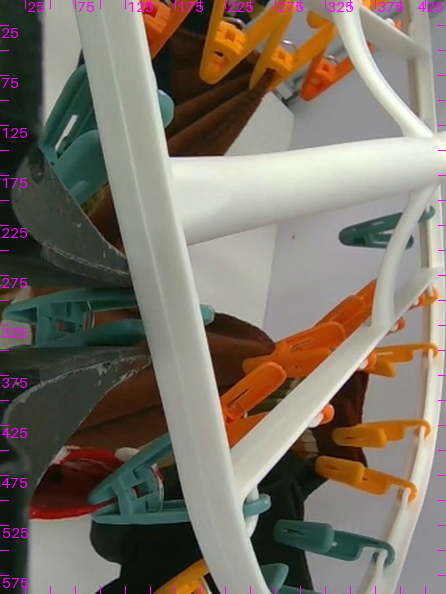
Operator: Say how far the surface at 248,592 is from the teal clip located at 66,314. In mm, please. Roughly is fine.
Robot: 94
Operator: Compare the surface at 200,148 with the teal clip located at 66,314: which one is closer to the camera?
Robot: teal clip located at 66,314
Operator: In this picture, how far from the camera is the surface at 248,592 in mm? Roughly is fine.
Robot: 137
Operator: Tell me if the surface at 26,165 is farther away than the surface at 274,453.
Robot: Nope
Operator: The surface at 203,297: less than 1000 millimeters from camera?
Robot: Yep
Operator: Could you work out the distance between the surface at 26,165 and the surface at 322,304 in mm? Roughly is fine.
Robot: 662
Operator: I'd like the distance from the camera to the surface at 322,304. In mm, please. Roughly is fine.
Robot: 709
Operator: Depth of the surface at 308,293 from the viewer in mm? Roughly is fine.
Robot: 739
